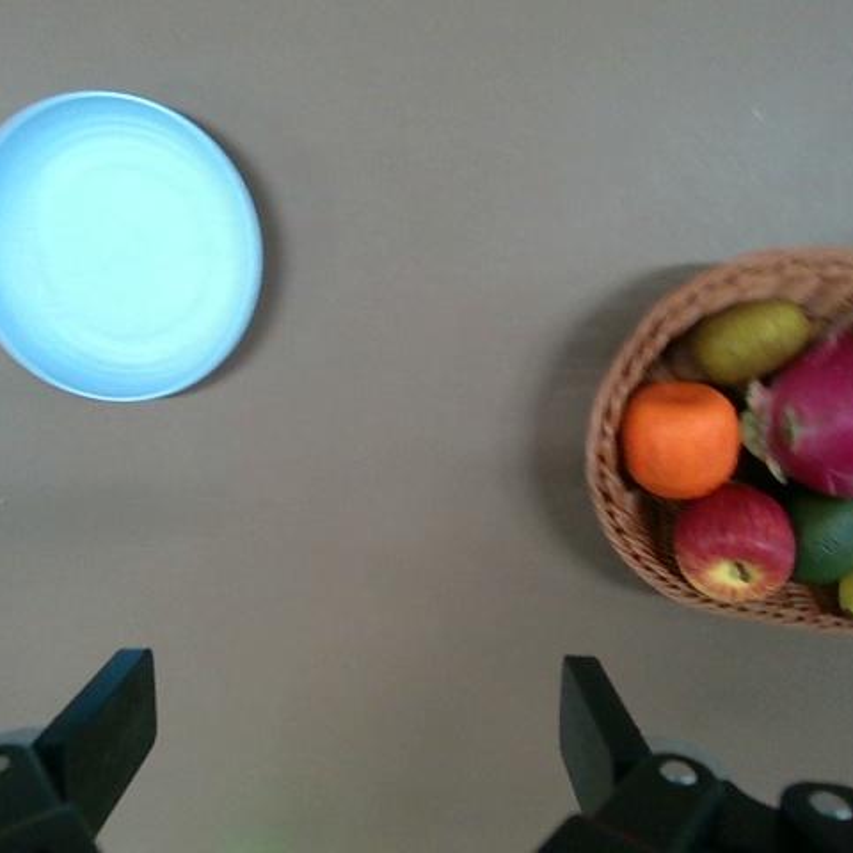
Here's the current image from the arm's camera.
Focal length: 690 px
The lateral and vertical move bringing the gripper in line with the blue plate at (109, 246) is 19.1 cm left and 16.3 cm up.
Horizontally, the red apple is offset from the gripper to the right.
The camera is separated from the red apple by 41.6 cm.
